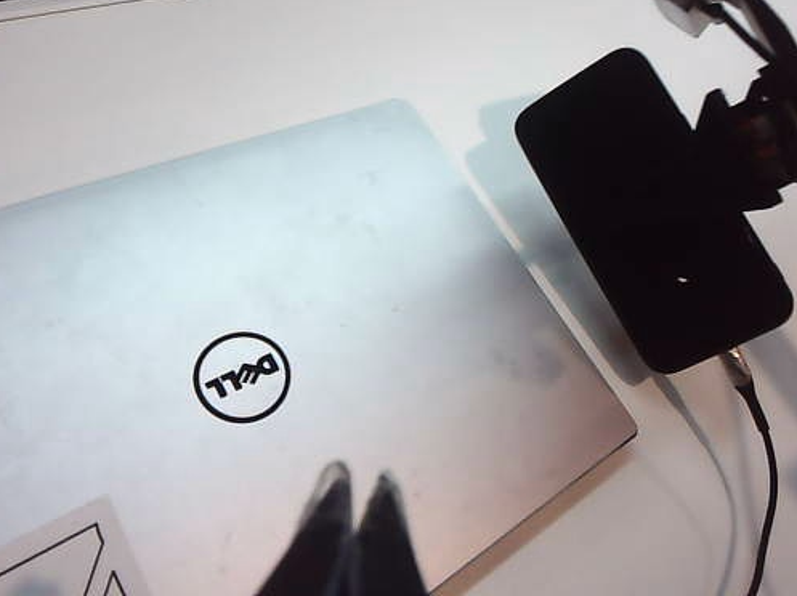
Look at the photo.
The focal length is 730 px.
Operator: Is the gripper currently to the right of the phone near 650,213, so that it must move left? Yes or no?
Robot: No.
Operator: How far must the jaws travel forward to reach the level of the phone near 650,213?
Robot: ~26.3 centimetres.
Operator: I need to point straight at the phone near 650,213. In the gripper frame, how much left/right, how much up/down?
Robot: 11.9 centimetres to the right; 10.2 centimetres down.
